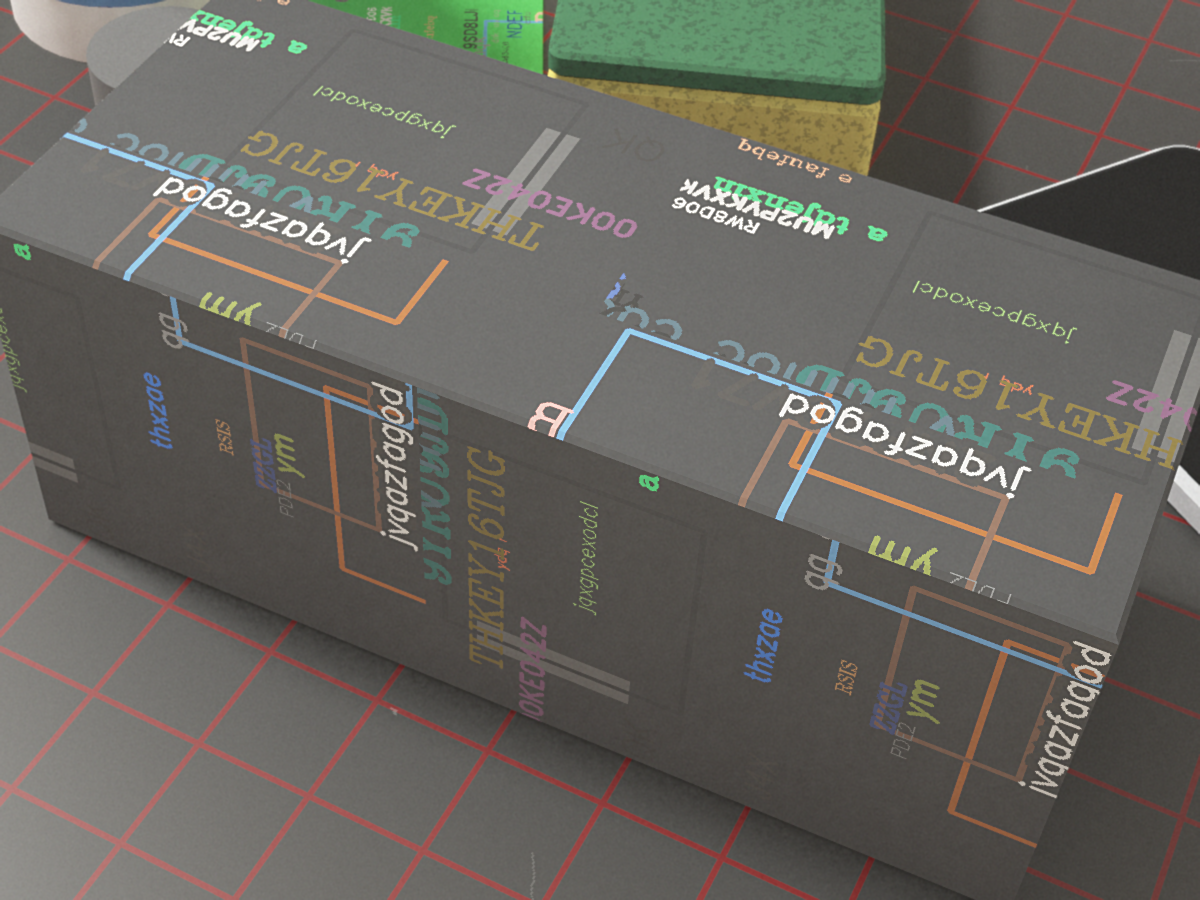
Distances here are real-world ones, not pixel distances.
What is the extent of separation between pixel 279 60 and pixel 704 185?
7.4 cm

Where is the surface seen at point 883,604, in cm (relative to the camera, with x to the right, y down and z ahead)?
(3.7, 2.0, 24.7)

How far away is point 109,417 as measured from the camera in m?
0.30

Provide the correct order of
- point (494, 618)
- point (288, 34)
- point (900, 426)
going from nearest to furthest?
point (900, 426) < point (494, 618) < point (288, 34)

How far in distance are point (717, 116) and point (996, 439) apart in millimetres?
143

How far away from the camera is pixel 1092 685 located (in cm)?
24.0

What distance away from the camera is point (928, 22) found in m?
0.44

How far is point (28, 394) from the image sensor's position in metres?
0.30

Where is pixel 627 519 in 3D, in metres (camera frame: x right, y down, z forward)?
(0.004, 0.010, 0.258)

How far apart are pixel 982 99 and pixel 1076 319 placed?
161 mm

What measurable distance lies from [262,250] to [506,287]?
0.04 m

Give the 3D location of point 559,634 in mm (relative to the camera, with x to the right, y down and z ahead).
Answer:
(-6, 28, 283)

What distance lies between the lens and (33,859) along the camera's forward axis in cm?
28.2

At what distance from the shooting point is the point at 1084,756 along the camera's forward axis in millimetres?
303

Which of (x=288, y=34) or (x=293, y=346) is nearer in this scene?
(x=293, y=346)

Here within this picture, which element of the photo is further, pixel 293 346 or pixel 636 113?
pixel 636 113

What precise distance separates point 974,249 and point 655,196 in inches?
1.91

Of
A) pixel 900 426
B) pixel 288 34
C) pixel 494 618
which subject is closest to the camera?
pixel 900 426

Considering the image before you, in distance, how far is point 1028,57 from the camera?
433mm

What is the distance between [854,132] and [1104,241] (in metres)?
0.06

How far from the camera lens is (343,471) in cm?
27.9

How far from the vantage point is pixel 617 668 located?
0.28 m
